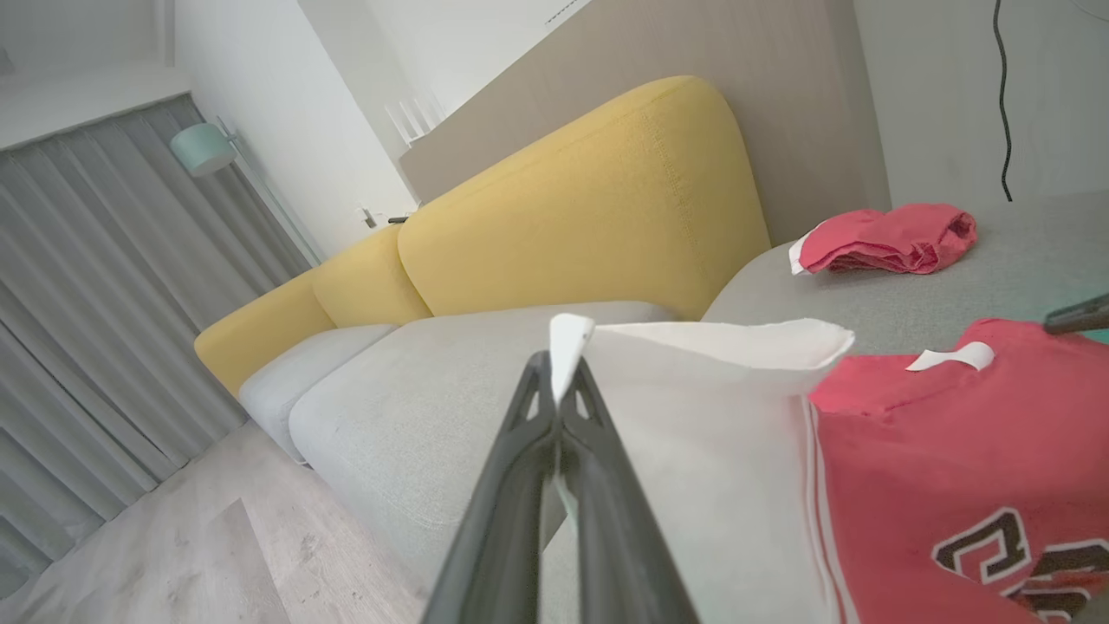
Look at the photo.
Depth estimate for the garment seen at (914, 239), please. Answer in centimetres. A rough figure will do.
I'd say 43 centimetres.

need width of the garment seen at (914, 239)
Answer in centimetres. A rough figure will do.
Somewhere near 6 centimetres.

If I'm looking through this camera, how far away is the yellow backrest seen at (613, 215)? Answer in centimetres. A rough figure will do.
The yellow backrest seen at (613, 215) sits about 79 centimetres away.

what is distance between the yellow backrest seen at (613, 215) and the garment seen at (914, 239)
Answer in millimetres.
~462 millimetres

